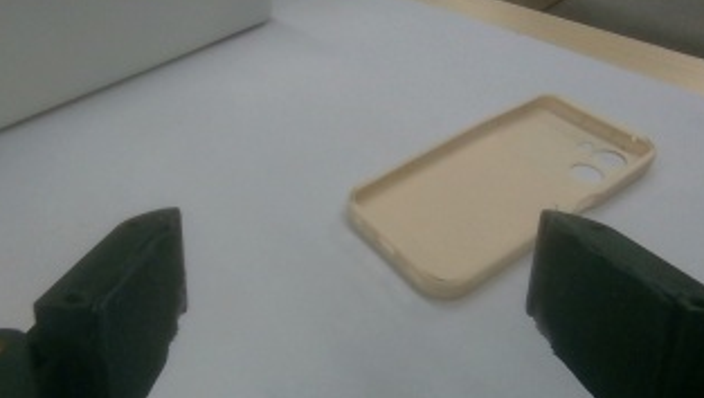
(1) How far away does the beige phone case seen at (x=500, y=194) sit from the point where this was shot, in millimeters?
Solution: 275
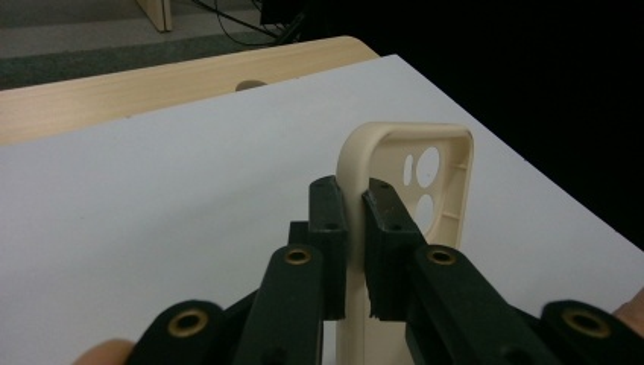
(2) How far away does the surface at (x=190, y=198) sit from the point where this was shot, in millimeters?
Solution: 276
